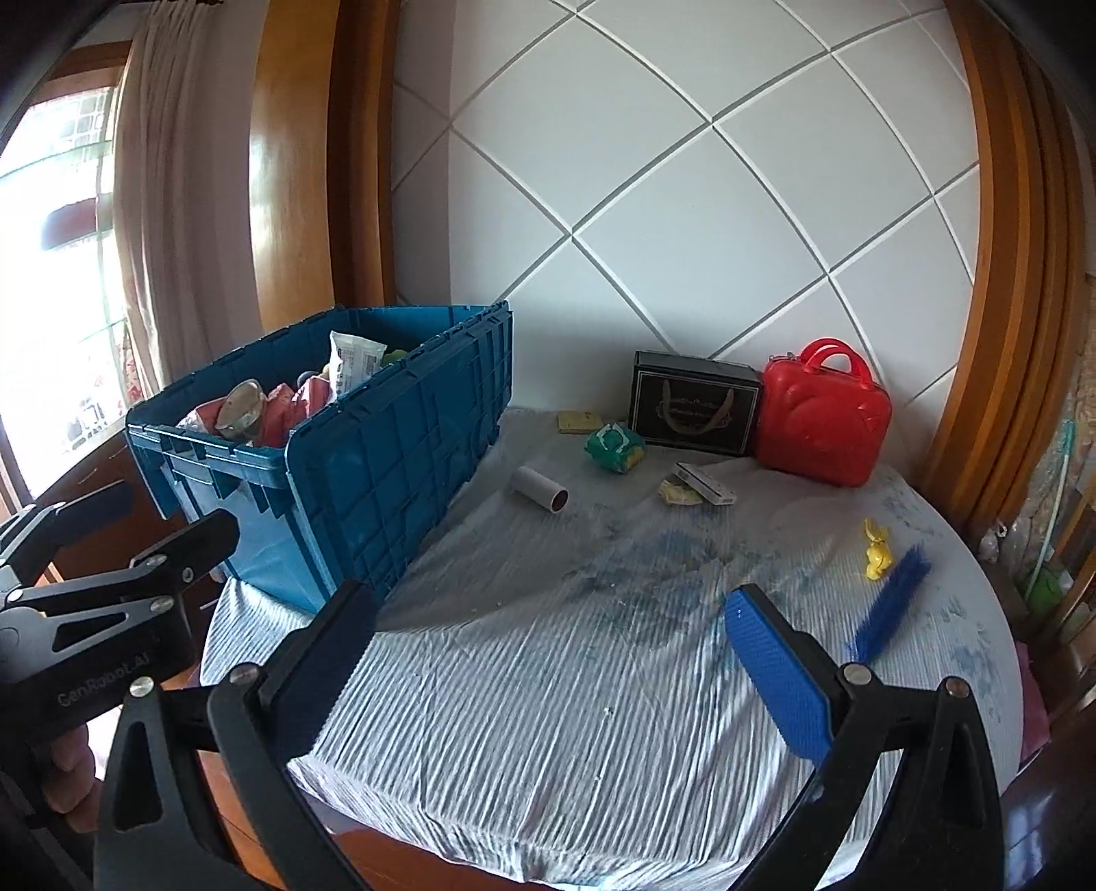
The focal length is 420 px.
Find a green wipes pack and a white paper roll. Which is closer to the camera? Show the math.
Green wipes pack: pixel (615, 447), depth ≈ 81.2 cm
White paper roll: pixel (540, 489), depth ≈ 71.4 cm
Depths: 71.4 < 81.2
Closer: white paper roll
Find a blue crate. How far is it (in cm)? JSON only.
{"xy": [384, 494], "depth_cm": 42.0}
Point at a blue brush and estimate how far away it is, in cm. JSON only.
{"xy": [891, 604], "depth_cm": 46.0}
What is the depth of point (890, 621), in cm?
43.6
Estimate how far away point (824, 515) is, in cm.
69.4
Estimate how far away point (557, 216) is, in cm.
82.2
